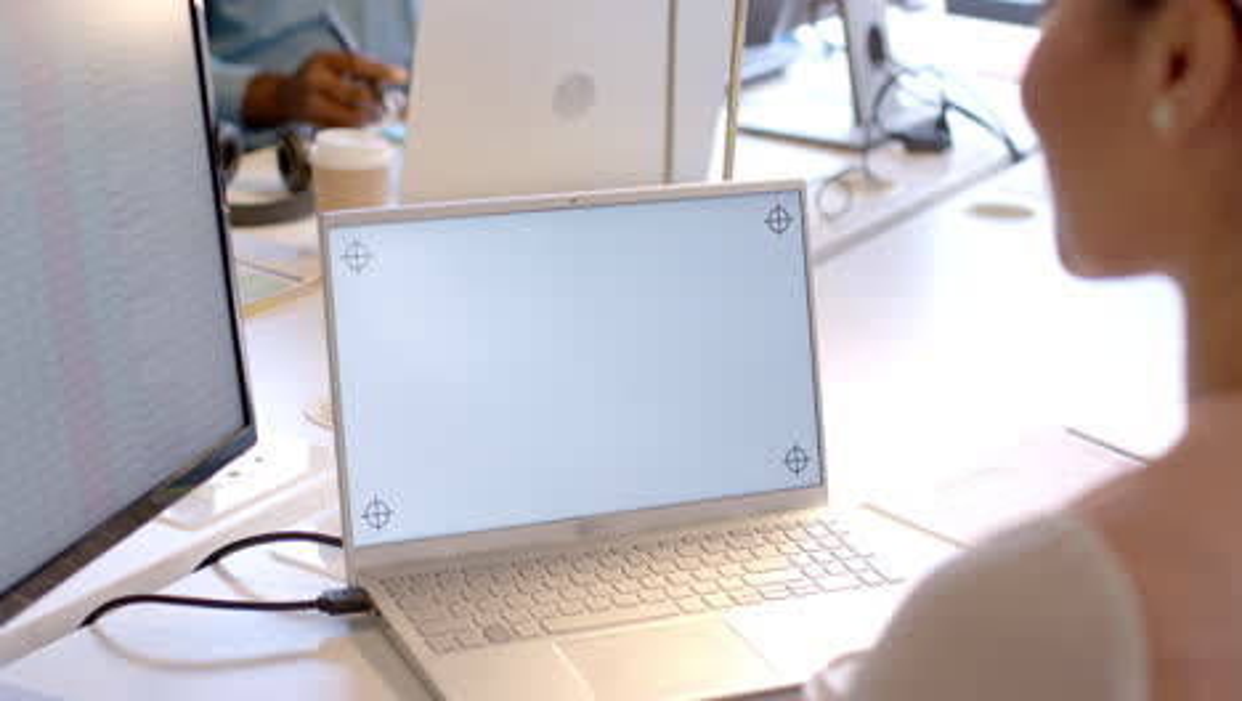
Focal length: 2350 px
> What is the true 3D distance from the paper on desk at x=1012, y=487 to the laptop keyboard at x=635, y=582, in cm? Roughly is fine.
It's about 37cm.
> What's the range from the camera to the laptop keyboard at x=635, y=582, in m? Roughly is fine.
The camera is 1.66m from the laptop keyboard at x=635, y=582.
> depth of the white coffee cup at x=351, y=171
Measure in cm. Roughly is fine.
Estimated at 227cm.
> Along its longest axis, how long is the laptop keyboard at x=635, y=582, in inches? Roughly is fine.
Around 13in, longest side.
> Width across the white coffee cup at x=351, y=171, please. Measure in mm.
Probably around 86mm.
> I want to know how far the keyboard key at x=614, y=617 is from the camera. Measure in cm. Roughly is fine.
I'd say 162cm.
